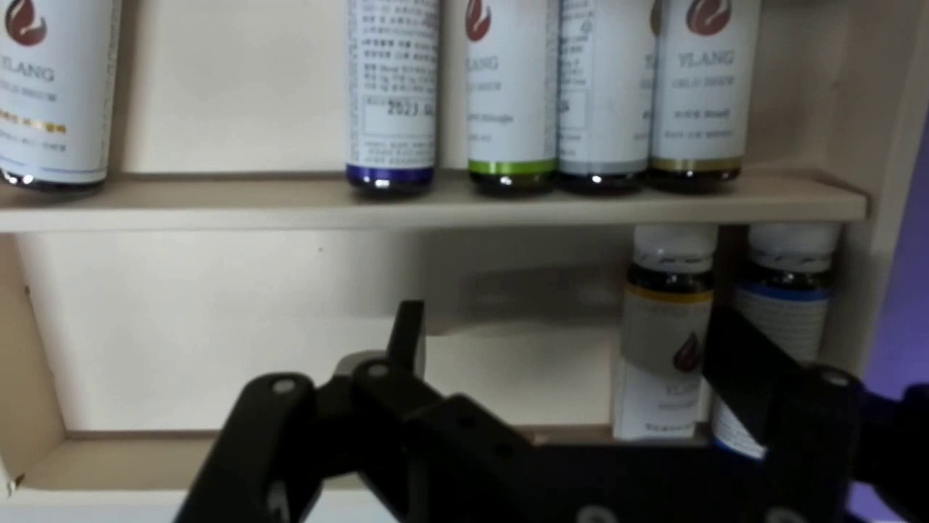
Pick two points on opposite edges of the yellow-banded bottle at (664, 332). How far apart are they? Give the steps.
True span: about 2.3 cm
Edges: (621, 327), (704, 337)
Apparent span = sqrt((704 - 621)^2 + (337 - 327)^2) = 84 px
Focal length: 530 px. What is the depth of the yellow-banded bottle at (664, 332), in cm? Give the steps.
Depth = focal length * true span / apparent span = 530 * 2.3 / 84 = 14.5 cm
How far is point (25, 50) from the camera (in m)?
0.126
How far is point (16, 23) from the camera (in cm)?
12.4
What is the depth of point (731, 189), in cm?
14.4
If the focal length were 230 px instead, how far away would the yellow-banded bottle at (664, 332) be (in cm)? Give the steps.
Depth = focal length * true span / apparent span = 230 * 2.3 / 84 = 6.3 cm
